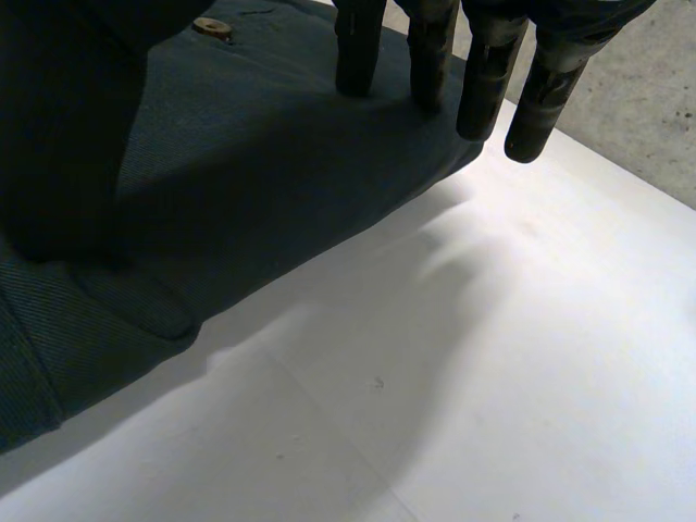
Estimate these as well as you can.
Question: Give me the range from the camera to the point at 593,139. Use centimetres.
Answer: About 52.8 centimetres

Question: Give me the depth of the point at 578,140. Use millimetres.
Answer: About 540 millimetres

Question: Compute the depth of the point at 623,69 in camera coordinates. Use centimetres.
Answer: About 48.9 centimetres

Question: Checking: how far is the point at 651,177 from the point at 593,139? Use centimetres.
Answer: About 8.0 centimetres

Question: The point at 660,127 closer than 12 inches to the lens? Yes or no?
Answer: No

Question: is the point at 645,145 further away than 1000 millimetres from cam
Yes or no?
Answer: No

